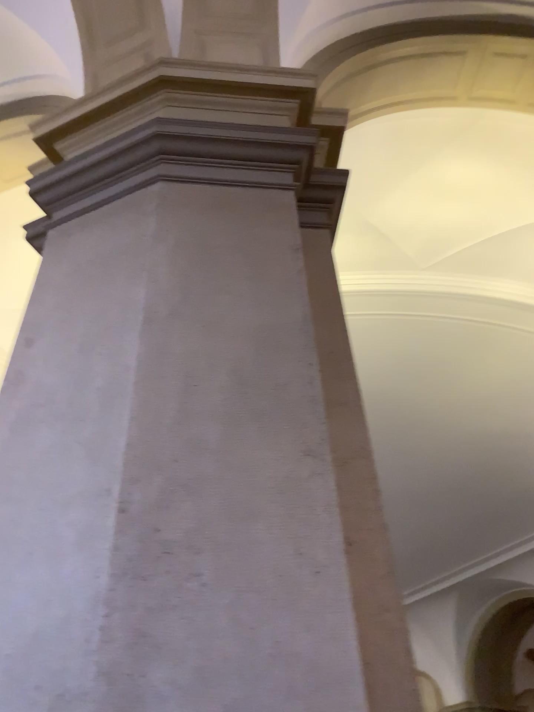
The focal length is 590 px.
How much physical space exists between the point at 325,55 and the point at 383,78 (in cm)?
76

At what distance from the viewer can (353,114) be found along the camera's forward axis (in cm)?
449

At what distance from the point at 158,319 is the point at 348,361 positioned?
2.25 ft

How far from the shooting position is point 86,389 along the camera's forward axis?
5.83 feet

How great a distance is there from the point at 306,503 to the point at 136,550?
43 centimetres

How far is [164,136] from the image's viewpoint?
2.52 meters

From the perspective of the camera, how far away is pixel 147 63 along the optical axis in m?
3.24

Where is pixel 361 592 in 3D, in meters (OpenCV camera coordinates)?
(0.24, 0.61, 1.53)

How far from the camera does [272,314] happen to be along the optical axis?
1.94m

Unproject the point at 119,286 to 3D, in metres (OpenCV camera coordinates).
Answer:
(-0.52, -0.24, 2.06)

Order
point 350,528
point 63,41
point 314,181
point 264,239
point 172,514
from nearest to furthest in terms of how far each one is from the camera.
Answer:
point 172,514 < point 350,528 < point 264,239 < point 314,181 < point 63,41

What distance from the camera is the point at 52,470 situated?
1.62 metres

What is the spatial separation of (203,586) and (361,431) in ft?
2.56

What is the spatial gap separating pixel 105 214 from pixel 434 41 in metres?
3.03

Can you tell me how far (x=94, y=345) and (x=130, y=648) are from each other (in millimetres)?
966

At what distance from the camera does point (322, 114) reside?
3031 millimetres

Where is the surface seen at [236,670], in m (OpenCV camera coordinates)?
(-0.07, 0.65, 1.22)

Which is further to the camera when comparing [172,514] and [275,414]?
[275,414]

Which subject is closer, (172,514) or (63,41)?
(172,514)

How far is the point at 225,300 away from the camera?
1.97 m

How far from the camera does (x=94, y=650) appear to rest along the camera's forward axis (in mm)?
1236

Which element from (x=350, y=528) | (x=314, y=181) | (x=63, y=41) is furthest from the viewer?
(x=63, y=41)

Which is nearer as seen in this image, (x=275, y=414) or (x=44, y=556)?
(x=44, y=556)
